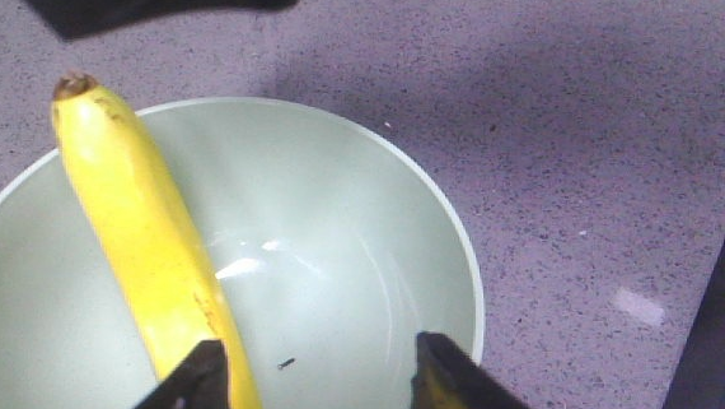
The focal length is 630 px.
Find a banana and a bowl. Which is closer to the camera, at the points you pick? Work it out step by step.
Banana: at (124, 186), depth: about 25.8 cm
Bowl: at (341, 254), depth: about 31.1 cm
Compare the depths: 25.8 < 31.1
Closer to the camera: banana
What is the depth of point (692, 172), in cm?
39.5
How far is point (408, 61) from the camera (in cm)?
45.1
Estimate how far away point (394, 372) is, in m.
0.271
